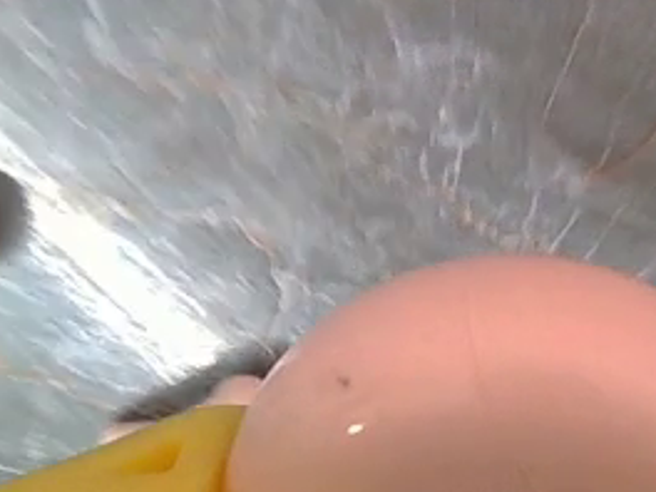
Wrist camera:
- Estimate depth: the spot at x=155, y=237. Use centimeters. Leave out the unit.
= 17.0
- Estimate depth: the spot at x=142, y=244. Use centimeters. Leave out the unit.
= 17.1
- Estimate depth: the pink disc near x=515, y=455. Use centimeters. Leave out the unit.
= 7.4
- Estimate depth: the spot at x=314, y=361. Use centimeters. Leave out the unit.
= 8.0
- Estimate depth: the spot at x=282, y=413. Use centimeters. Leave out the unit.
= 7.9
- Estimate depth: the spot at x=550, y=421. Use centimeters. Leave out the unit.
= 7.4
